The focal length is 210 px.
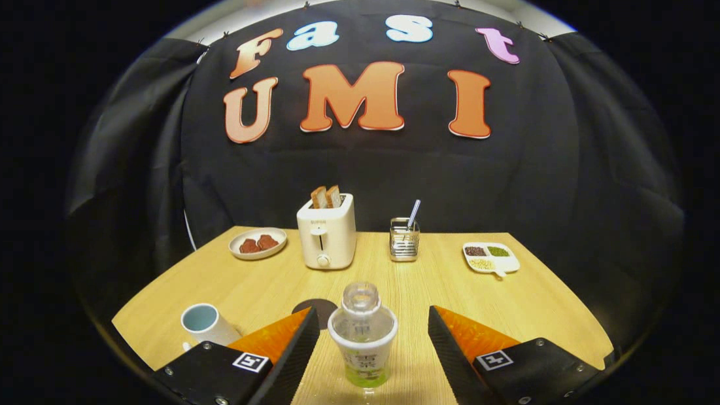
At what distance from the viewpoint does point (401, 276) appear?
0.465 meters

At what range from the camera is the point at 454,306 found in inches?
13.57

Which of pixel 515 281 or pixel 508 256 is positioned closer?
pixel 515 281

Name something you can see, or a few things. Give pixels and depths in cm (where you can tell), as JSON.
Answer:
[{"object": "metal holder", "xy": [403, 240], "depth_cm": 56.7}, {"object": "dark round coaster", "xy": [326, 305], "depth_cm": 37.2}, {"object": "white divided dish", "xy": [490, 256], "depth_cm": 49.3}, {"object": "clear plastic bottle", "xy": [363, 335]}, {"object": "white cup", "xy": [204, 322]}, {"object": "white toaster", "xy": [325, 235], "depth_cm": 49.1}]

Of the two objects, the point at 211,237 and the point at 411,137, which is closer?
the point at 411,137

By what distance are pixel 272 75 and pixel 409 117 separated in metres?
0.612

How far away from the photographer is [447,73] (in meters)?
0.577

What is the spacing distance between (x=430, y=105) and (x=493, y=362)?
747 mm

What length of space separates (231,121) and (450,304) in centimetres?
111.4

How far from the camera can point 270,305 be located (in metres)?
0.366

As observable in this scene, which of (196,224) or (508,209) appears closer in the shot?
(508,209)

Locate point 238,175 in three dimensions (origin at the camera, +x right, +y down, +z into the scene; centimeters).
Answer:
(-54.9, -15.1, 85.5)

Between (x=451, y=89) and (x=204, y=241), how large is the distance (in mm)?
1497

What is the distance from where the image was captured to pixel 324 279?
1.536 ft

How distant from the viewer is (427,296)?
15.22 inches

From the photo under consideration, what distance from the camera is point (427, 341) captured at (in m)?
0.265

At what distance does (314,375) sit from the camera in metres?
0.204

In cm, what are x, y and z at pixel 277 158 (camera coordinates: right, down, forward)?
(-32.3, -20.5, 78.5)
